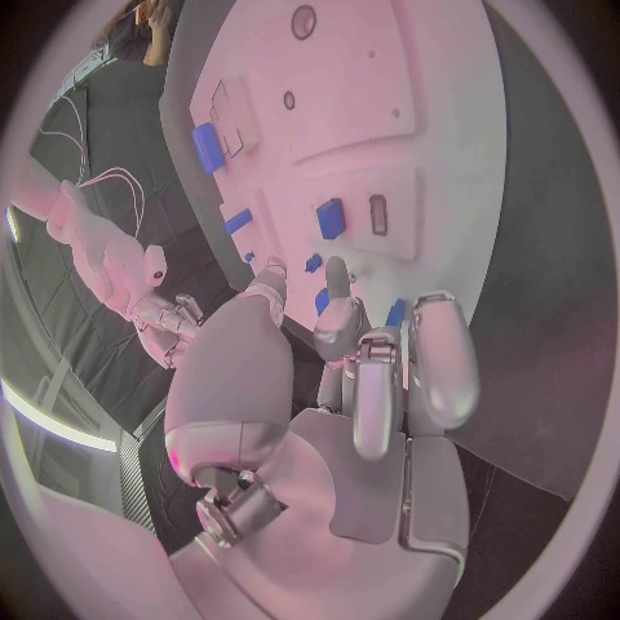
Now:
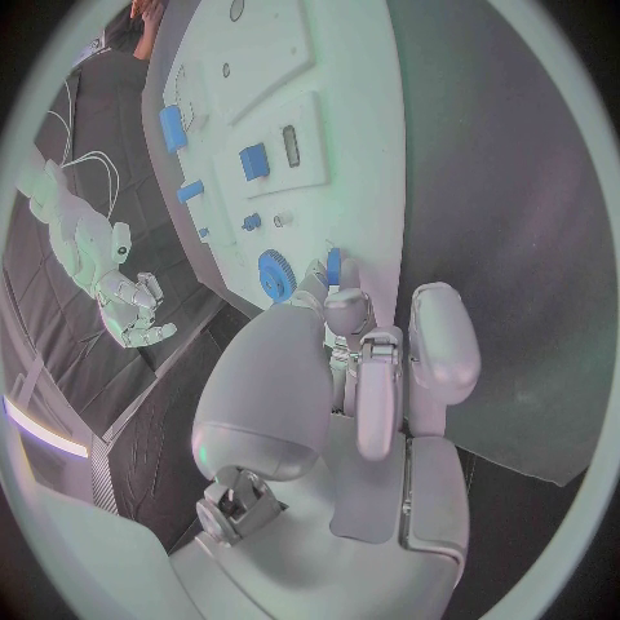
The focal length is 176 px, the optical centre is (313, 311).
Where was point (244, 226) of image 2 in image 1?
[307, 269]
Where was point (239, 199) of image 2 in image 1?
[298, 238]
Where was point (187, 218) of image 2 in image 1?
[223, 235]
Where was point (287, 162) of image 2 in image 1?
[370, 227]
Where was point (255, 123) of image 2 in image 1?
[330, 173]
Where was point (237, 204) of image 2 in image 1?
[294, 241]
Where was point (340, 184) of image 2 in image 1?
[425, 261]
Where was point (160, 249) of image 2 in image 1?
[189, 256]
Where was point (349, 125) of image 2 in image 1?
[445, 214]
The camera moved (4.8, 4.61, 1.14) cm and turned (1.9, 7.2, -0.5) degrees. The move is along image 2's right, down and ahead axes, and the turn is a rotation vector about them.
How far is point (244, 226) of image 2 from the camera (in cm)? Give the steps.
Same point in image 1: (307, 269)
Lens distortion: too large to triangulate
Depth ~ 18.0 cm
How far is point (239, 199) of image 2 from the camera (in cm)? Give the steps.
Same point in image 1: (298, 238)
Lens distortion: too large to triangulate
Depth ~ 18.7 cm
